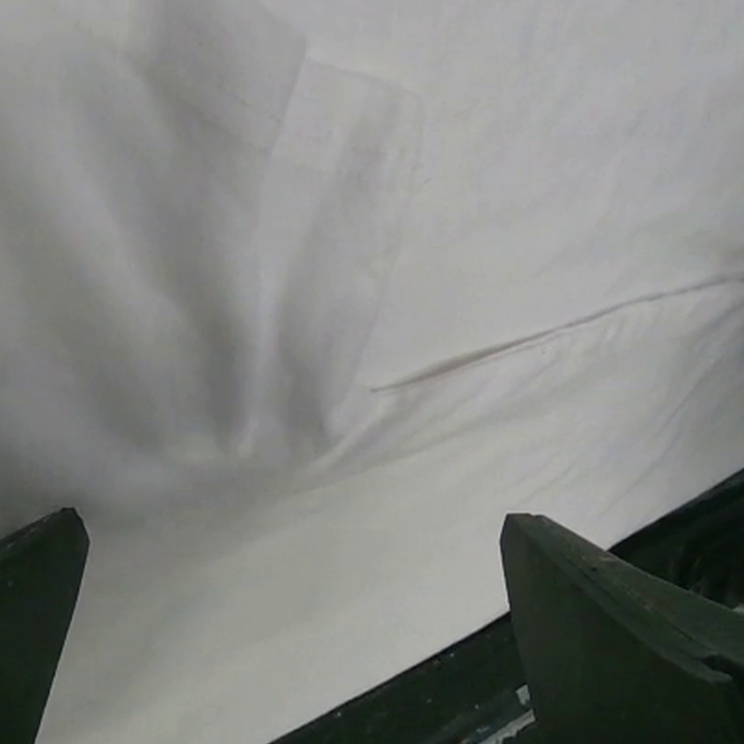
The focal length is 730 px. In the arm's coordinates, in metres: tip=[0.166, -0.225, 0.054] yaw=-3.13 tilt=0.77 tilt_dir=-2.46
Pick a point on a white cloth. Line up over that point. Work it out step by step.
White cloth: at (325, 285)
Going straight down, the gripper lands at: (209, 469)
Error right in the picture: about 0.034 m
Error up in the picture: about 0.041 m
Picture right, in the arm's axes = (cos(yaw), sin(yaw)) = (cos(-3.13), sin(-3.13)) = (-1.000, -0.012)
Picture up, in the arm's axes = (-sin(yaw), cos(yaw)) = (0.012, -1.000)
Move = error right * picture right + error up * picture up = 0.034 * (-1.000, -0.012) + 0.041 * (0.012, -1.000) = (-0.034, -0.041) m
Target = tip + move = (0.166, -0.225) + (-0.034, -0.041) = (0.132, -0.266) m
Length of the move = sqrt((-0.034)^2 + (-0.041)^2) = 0.053 m
Lined up before moving (within 0.02 m)? 0.053 >= 0.02, so no
